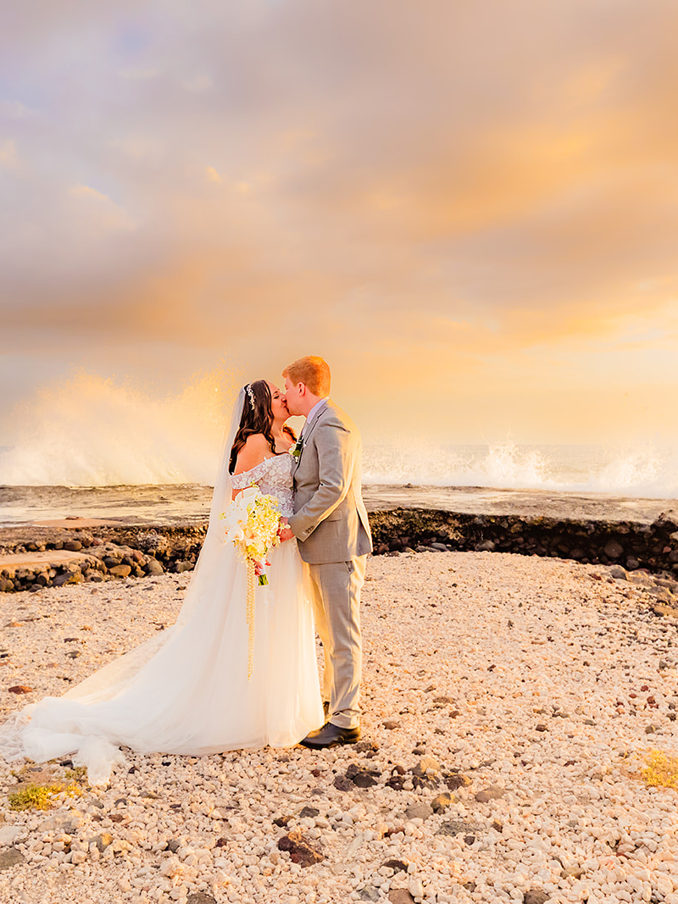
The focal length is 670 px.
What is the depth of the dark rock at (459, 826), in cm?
353.3
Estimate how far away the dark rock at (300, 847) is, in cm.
332.2
